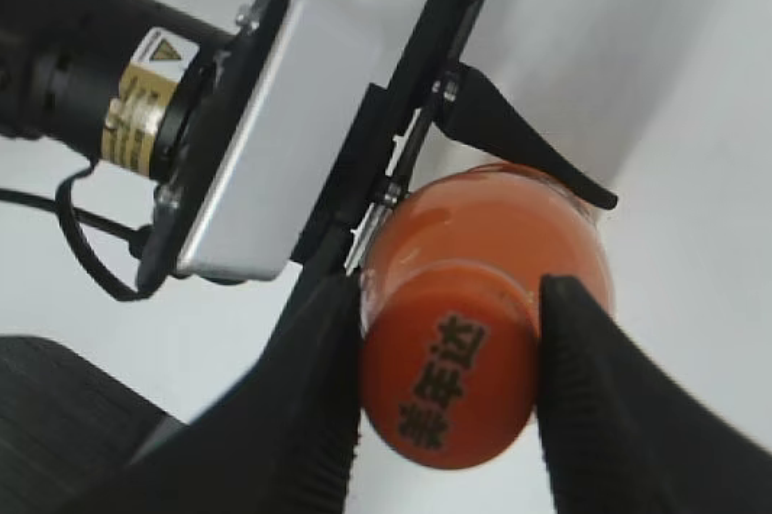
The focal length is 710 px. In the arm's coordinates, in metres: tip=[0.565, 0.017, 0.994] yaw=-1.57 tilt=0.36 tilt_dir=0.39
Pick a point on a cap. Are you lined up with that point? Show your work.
Cap: at (446, 377)
Going straight down, the gripper lands at: (453, 333)
Error right in the picture ~ 0.000 m
Error up in the picture ~ -0.004 m
Picture right, in the arm's axes = (cos(yaw), sin(yaw)) = (cos(-1.57), sin(-1.57)) = (0.001, -1.000)
Picture up, in the arm's axes = (-sin(yaw), cos(yaw)) = (1.000, 0.001)
Move = error right * picture right + error up * picture up = 0.000 * (0.001, -1.000) + (-0.004) * (1.000, 0.001) = (-0.004, 0.000) m
Goal = tip + move = (0.565, 0.017) + (-0.004, 0.000) = (0.561, 0.017) m
Distance to move = sqrt((-0.004)**2 + 0.000**2) = 0.004 m
Lined up (within 0.02 m)? 0.004 < 0.02, so yes
